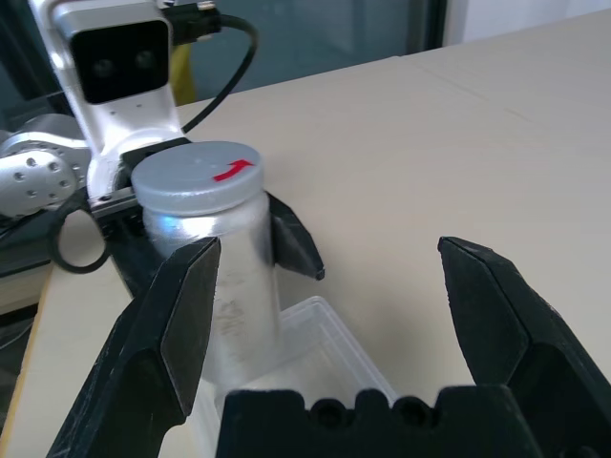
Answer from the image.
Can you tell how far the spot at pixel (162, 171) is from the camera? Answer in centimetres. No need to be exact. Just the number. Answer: 14
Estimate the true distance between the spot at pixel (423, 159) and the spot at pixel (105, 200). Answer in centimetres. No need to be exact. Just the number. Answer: 35
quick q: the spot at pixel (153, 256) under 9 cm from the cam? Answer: no
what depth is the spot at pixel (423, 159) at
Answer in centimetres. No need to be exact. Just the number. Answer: 43
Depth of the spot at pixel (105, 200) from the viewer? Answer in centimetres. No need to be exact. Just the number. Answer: 17
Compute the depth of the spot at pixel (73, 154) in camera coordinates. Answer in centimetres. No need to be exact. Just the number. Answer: 22
